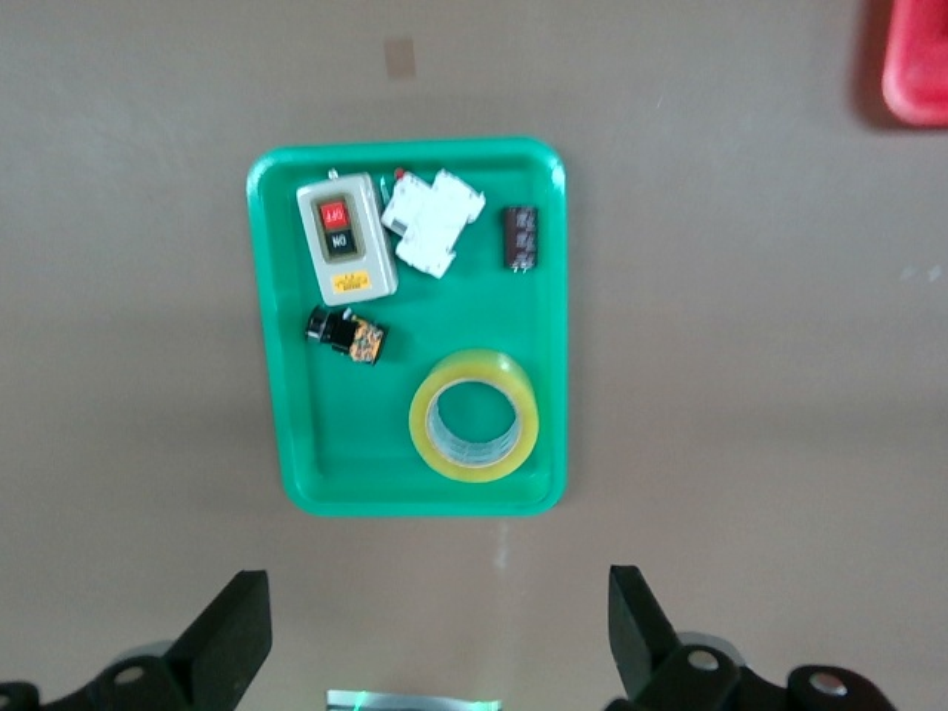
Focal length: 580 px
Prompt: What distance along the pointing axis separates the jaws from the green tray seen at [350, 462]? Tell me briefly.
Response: 39.1 centimetres ahead.

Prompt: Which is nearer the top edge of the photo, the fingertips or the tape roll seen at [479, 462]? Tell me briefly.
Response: The tape roll seen at [479, 462] is closer to the top edge than the fingertips.

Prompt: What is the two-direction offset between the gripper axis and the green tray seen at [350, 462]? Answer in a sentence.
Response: Move 11.6 centimetres to the left and 7.1 centimetres down.

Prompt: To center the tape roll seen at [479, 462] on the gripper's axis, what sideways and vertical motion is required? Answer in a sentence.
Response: To center the tape roll seen at [479, 462] on the tool axis, the gripper moves 1.0 centimetres to the right and 5.6 centimetres down.

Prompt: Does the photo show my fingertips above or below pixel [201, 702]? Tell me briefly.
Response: In the photo, the fingertips are above pixel [201, 702].

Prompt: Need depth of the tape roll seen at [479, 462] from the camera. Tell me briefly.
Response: Depth: 50.6 centimetres.

